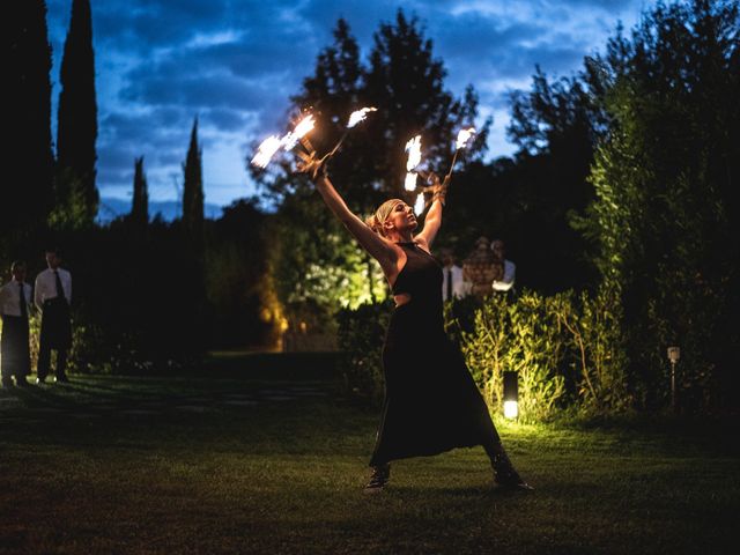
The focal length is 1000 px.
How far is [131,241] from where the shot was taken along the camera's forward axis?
19.3 meters

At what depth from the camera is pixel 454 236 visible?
106ft

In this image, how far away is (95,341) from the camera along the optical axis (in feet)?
60.7

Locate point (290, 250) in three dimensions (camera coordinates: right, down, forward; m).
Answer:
(-2.63, -0.90, 33.25)

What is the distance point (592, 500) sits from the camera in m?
6.24

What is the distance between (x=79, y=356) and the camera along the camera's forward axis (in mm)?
18469

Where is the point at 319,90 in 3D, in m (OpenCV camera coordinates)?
(-1.55, -5.77, 30.98)

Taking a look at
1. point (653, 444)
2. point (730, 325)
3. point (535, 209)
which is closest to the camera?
point (653, 444)

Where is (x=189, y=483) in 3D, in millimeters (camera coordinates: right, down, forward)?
(-1232, 1405, 6828)

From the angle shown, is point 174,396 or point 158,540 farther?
point 174,396

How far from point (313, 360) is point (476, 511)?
1852 centimetres

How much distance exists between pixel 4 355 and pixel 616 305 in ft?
30.1

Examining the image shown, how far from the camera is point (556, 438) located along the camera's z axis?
9.64 m

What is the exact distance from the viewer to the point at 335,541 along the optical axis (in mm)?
5082

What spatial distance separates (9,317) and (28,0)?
876 cm

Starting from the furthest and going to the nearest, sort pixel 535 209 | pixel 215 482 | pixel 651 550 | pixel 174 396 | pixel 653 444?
pixel 535 209 → pixel 174 396 → pixel 653 444 → pixel 215 482 → pixel 651 550

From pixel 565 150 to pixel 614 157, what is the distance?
22.1 metres

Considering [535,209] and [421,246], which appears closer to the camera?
[421,246]

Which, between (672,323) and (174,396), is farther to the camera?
(174,396)

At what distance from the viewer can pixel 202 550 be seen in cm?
491

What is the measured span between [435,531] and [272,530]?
87cm

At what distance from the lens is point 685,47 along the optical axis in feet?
42.8

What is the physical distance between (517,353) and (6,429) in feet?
17.8
